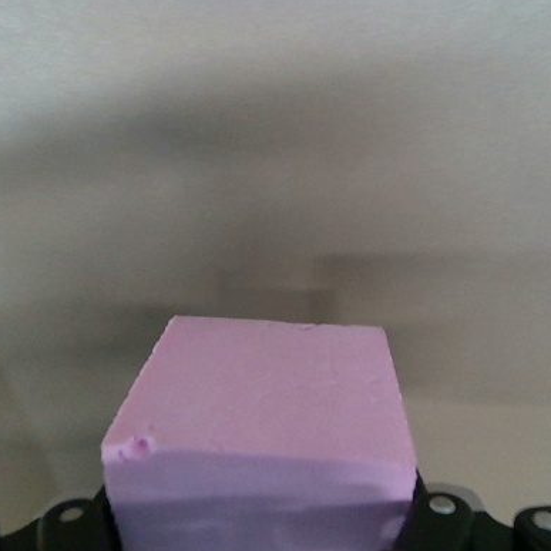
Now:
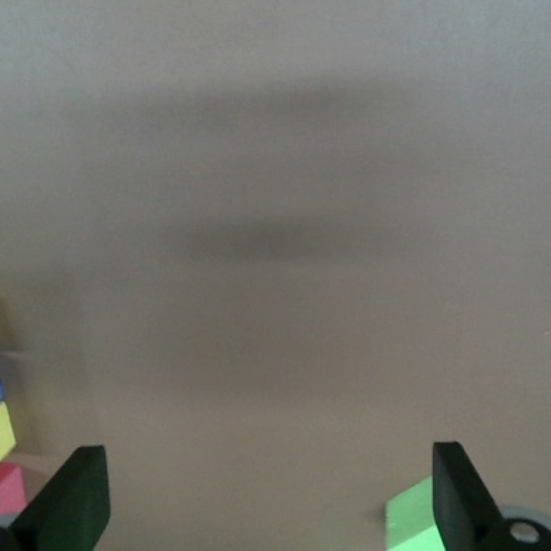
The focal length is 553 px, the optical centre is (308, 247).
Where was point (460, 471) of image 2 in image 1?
on the gripper
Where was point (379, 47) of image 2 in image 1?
out of view
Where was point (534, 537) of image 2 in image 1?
on the gripper
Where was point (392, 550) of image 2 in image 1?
out of view
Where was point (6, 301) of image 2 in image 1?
out of view
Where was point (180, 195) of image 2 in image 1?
[185, 100]
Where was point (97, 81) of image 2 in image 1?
out of view
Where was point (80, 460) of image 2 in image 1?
on the gripper
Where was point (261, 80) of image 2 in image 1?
out of view
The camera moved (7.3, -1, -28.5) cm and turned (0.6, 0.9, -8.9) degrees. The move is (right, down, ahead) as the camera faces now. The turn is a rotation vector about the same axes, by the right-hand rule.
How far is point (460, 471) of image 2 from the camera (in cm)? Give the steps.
In image 1: it moves with the camera, so can't triangulate
Estimated depth ≈ 12.7 cm
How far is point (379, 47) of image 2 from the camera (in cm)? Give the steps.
In image 1: out of view, so can't triangulate
Estimated depth ≈ 40.4 cm
